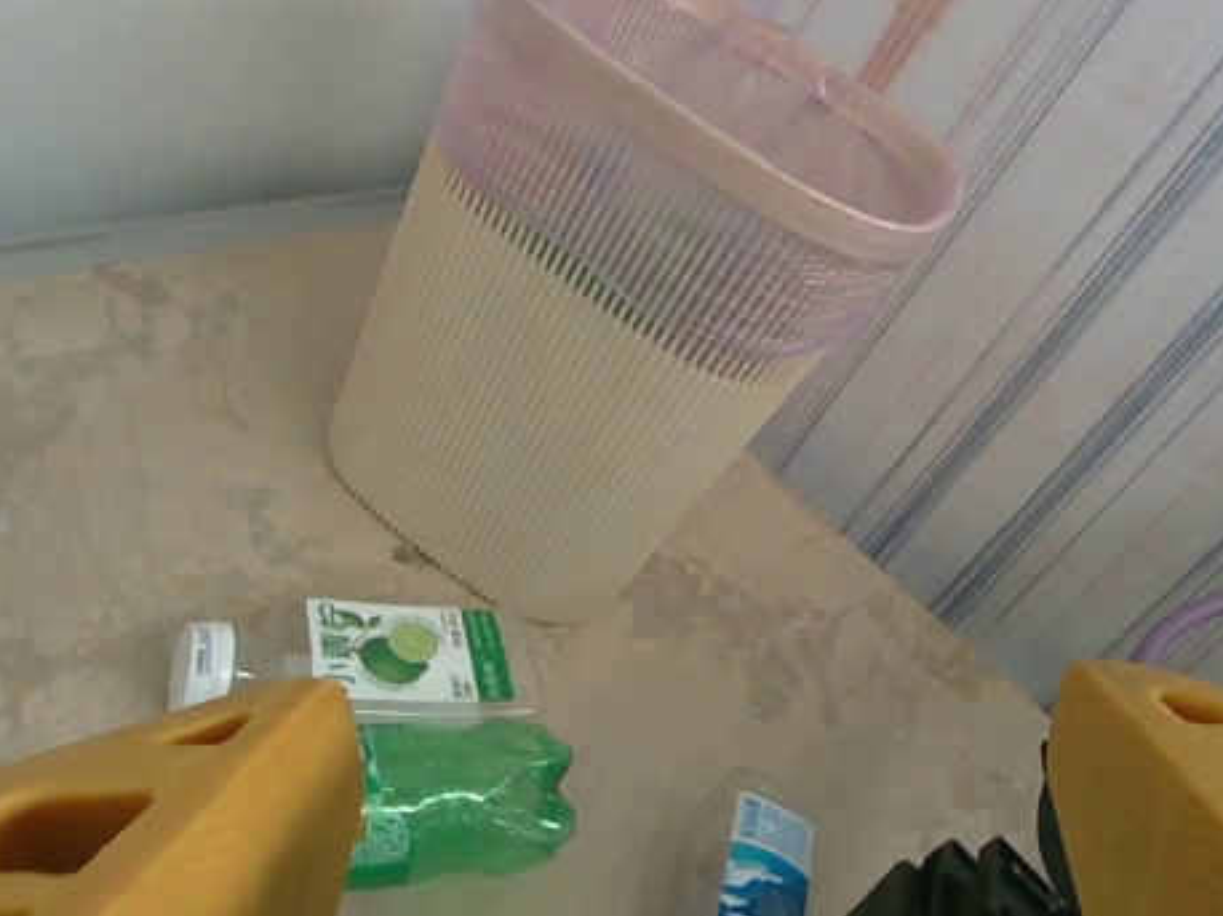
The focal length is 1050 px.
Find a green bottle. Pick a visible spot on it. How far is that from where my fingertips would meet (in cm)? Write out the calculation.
Where the fingertips would meet: at (695, 712), depth ≈ 9.4 cm
Green bottle: at (457, 794), depth ≈ 41.5 cm
Ahead = object depth − fingertip depth = 41.5 − 9.4 = 32.1 cm
Right of the fingertips ≈ -9.2 cm
Down from the fingertips ≈ 15.1 cm
Distance = √(ahead² + right² + down²) = √(32.1² + (-9.2)² + 15.1²) = 36.6 cm
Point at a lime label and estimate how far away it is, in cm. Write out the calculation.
Position in the image: (391, 652)
Edges: (310, 646), (504, 660)
Apparent span = √((504 − 310)² + (660 − 646)²) = 195 px
Physical span ≈ 9.0 cm
Depth = focal length × physical span / apparent span = 1050 × 9.0 / 195 = 48.5 cm
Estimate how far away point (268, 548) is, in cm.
52.8
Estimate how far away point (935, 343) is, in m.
0.813
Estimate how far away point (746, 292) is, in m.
0.444
